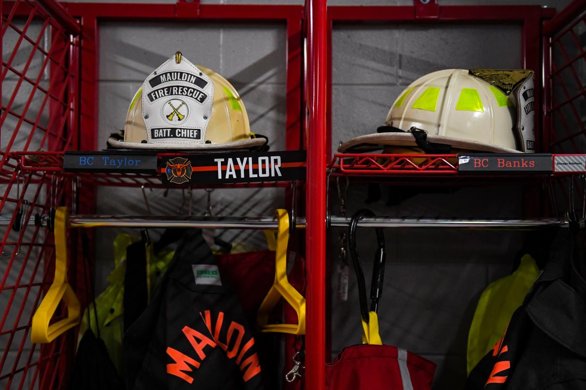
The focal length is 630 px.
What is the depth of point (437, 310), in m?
1.387
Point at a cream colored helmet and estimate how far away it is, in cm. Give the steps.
Position in the image: (461, 113)
Endpoints: (339, 146), (531, 104)
Span in pixels = sqrt((531 - 339)^2 + (146 - 104)^2) = 197 px
Physical span ≈ 35.8 cm
Distance from the camera = focal length * physical span / span in pixels = 630 * 35.8 / 197 = 114.5 cm
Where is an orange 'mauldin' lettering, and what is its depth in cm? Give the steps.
Position in the image: (205, 341)
Endpoints: (167, 352), (254, 344)
Span in pixels = sqrt((254 - 167)^2 + (352 - 344)^2) = 87 px
Physical span ≈ 15.5 cm
Distance from the camera = focal length * physical span / span in pixels = 630 * 15.5 / 87 = 112.2 cm
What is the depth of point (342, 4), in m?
1.407
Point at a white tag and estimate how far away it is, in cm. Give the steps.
Position in the image: (177, 103)
Endpoints: (174, 143), (183, 57)
Span in pixels = sqrt((183 - 174)^2 + (143 - 57)^2) = 86 px
Physical span ≈ 15.7 cm
Distance from the camera = focal length * physical span / span in pixels = 630 * 15.7 / 86 = 115.0 cm
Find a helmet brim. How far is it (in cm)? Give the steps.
Position in the image: (409, 142)
Endpoints: (343, 143), (522, 152)
Span in pixels = sqrt((522 - 343)^2 + (152 - 143)^2) = 179 px
Physical span ≈ 31.0 cm
Distance from the camera = focal length * physical span / span in pixels = 630 * 31.0 / 179 = 109.1 cm
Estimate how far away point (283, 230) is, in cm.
113.3
